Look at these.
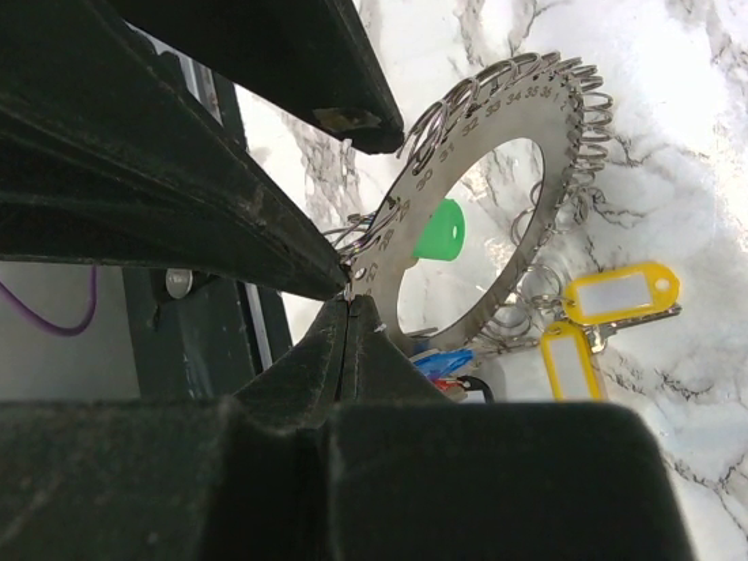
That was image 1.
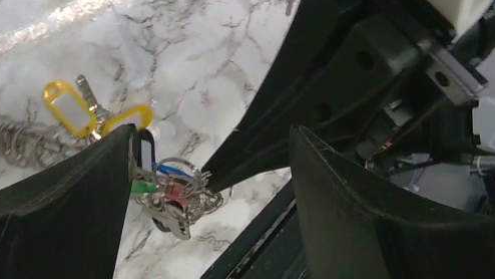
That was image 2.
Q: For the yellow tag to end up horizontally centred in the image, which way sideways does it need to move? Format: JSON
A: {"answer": "right"}
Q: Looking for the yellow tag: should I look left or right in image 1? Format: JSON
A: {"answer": "right"}
